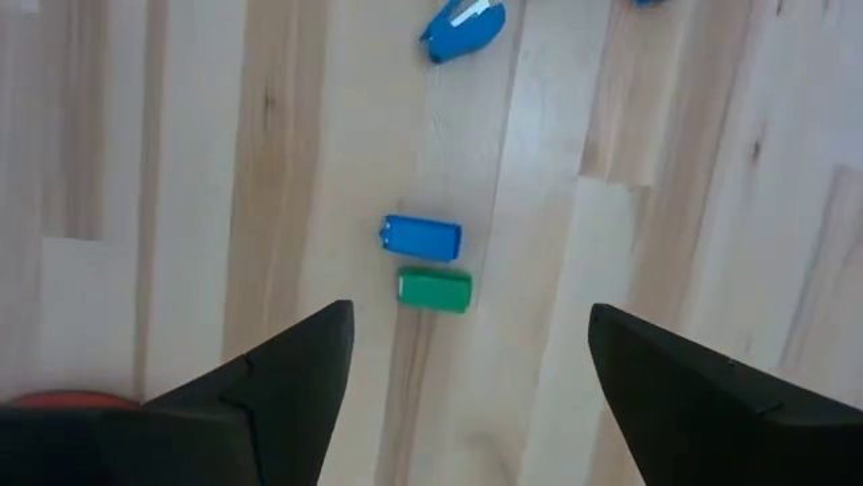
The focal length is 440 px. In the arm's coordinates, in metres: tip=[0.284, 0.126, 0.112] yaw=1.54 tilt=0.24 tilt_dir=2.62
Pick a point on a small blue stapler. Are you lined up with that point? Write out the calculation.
Small blue stapler: at (421, 236)
Going straight down, the gripper lands at: (429, 250)
Offset right in the picture ≈ -0.003 m
Offset up in the picture ≈ 0.007 m
Picture right, in the arm's axes = (cos(yaw), sin(yaw)) = (cos(1.54), sin(1.54)) = (0.031, 1.000)
Picture up, in the arm's axes = (-sin(yaw), cos(yaw)) = (-1.000, 0.031)
Move = offset right × picture right + offset up × picture up = -0.003 × (0.031, 1.000) + 0.007 × (-1.000, 0.031) = (-0.007, -0.003) m
Goal = tip + move = (0.284, 0.126) + (-0.007, -0.003) = (0.277, 0.123) m
Distance to move = √((-0.007)² + (-0.003)²) = 0.008 m
Lined up (within 0.02 m)? 0.008 < 0.02, so yes
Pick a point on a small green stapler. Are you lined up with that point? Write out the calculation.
Small green stapler: at (434, 289)
Going straight down, the gripper lands at: (429, 250)
Offset right in the picture ≈ 0.003 m
Offset up in the picture ≈ -0.020 m
Picture right, in the arm's axes = (cos(yaw), sin(yaw)) = (cos(1.54), sin(1.54)) = (0.031, 1.000)
Picture up, in the arm's axes = (-sin(yaw), cos(yaw)) = (-1.000, 0.031)
Move = offset right × picture right + offset up × picture up = 0.003 × (0.031, 1.000) + (-0.020) × (-1.000, 0.031) = (0.020, 0.002) m
Goal = tip + move = (0.284, 0.126) + (0.020, 0.002) = (0.304, 0.128) m
Distance to move = √(0.020² + 0.002²) = 0.02010 m
Lined up (within 0.02 m)? 0.02010 ≥ 0.02, so no
